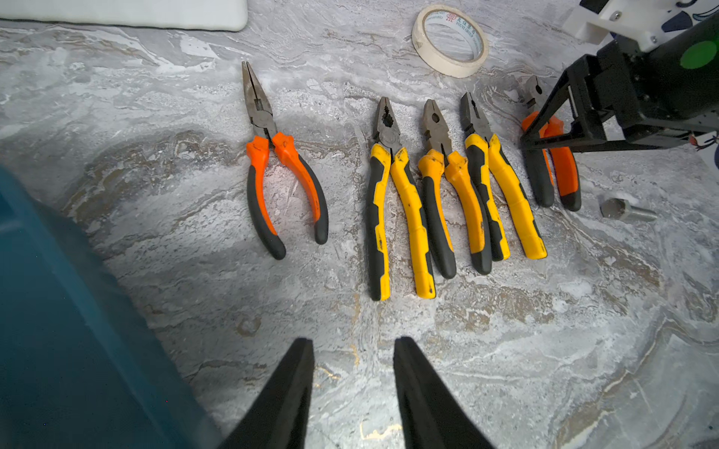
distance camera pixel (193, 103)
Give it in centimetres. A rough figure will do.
21
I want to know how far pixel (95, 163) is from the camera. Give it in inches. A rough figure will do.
7
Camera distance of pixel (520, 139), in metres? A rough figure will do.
0.28
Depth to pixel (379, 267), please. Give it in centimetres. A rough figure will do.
19
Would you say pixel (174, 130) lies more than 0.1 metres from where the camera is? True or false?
true
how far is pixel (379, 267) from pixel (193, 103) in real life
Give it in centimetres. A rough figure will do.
20
